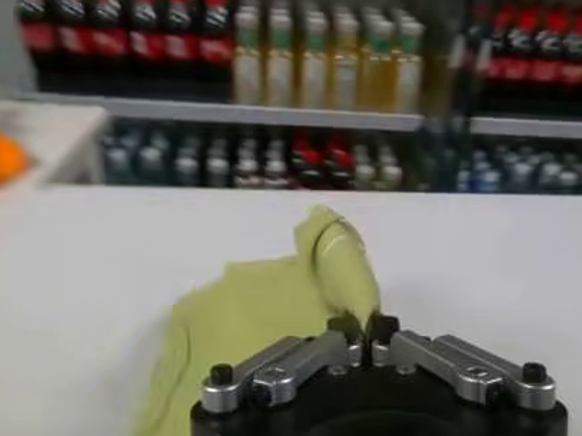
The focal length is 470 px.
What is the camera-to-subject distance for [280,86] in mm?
1045

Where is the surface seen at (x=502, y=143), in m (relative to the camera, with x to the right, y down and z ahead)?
(0.599, -0.210, 1.278)

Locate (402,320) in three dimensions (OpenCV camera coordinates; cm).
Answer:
(10.2, 9.3, 42.2)

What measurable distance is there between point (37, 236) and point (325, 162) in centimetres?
74.6

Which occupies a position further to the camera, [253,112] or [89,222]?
[253,112]

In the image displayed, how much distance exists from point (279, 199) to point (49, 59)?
701mm

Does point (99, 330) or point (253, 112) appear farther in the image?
point (253, 112)

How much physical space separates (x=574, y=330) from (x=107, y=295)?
16.82 inches

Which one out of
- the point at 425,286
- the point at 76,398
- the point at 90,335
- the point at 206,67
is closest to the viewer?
the point at 76,398

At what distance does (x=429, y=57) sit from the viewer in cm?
102.1

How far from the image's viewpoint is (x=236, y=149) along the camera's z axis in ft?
4.08

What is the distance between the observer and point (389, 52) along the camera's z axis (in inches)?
40.82

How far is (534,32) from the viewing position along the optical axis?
1022mm

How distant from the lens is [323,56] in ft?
3.35

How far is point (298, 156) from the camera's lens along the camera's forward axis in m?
1.16

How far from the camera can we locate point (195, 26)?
3.227 ft

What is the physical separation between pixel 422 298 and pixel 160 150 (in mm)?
857

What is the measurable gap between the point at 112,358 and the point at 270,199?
0.27m

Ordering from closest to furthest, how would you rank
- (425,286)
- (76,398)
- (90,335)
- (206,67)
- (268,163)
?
(76,398) → (90,335) → (425,286) → (206,67) → (268,163)

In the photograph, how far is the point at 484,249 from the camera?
0.52 meters

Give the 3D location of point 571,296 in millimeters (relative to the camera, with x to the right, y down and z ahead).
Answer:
(286, 80, 456)

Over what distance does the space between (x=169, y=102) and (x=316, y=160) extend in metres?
0.35
